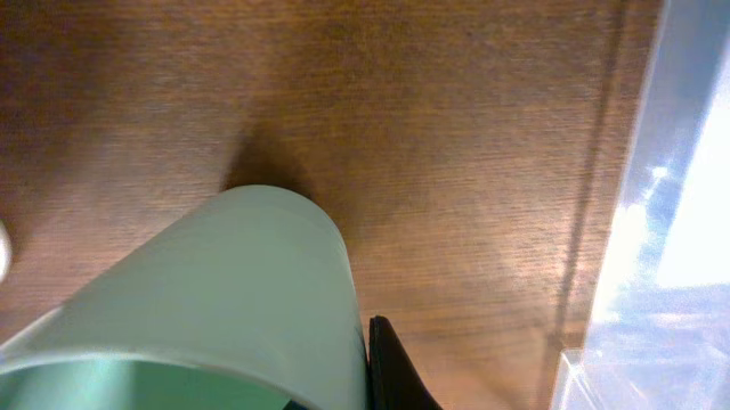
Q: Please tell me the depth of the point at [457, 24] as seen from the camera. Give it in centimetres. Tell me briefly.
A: 11.6cm or so.
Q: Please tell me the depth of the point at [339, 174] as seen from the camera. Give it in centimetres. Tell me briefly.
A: 13.6cm or so.
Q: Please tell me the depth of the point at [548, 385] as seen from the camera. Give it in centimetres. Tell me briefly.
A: 17.9cm or so.
